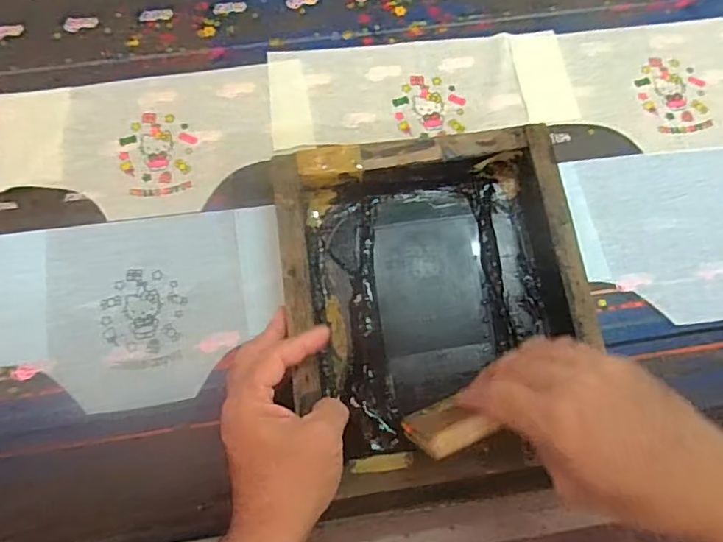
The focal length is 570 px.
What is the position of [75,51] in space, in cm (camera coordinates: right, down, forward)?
(-29.6, -22.7, 58.7)

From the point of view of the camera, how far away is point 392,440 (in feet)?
1.492

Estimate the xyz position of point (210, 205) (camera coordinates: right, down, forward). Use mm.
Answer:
(-141, -61, 529)

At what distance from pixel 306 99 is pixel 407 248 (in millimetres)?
186

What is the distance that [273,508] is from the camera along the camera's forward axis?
1.176 feet

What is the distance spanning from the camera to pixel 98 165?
21.43 inches

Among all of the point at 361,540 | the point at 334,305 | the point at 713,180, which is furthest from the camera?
the point at 713,180

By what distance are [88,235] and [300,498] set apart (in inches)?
12.26

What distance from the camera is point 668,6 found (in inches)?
24.32

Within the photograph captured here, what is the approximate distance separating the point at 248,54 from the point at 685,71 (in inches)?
17.98

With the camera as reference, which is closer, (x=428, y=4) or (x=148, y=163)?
(x=148, y=163)

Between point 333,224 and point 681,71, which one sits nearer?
point 333,224

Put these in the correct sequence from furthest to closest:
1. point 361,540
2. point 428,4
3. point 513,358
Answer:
point 428,4
point 361,540
point 513,358

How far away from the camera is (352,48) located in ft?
1.952

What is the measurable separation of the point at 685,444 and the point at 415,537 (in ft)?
0.749

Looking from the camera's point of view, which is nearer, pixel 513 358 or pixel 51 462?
pixel 513 358

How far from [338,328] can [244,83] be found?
26.9cm

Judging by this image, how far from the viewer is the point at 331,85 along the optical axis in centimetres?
57.7

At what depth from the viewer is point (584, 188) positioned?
1.789 ft

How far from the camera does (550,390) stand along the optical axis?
1.077ft

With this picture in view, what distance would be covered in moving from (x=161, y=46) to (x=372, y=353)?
0.384m

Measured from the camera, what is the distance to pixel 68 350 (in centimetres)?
48.7

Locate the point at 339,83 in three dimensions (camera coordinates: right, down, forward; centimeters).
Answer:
(-2.2, -19.1, 57.7)
